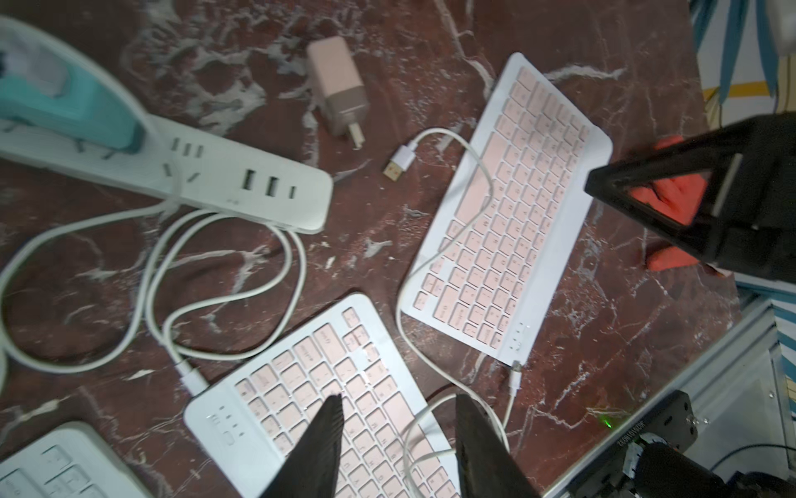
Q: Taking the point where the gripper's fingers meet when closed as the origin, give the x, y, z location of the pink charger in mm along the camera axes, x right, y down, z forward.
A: [-36, -148, 84]
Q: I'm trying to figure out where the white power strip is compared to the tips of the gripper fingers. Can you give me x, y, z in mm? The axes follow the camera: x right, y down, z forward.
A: [-134, -93, 70]
